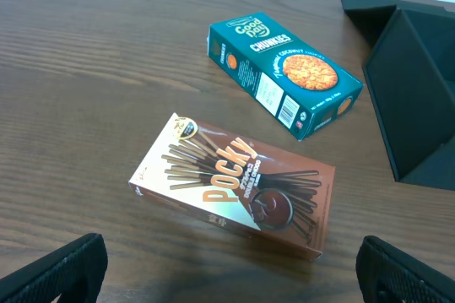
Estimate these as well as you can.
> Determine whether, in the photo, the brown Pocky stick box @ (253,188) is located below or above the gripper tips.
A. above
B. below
A.
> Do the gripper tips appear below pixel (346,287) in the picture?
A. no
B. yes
A.
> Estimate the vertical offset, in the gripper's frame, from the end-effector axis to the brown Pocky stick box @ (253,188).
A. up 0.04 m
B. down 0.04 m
B.
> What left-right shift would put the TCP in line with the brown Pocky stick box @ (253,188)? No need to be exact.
Right 0.02 m.
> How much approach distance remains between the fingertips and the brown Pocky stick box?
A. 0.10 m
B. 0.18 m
A.
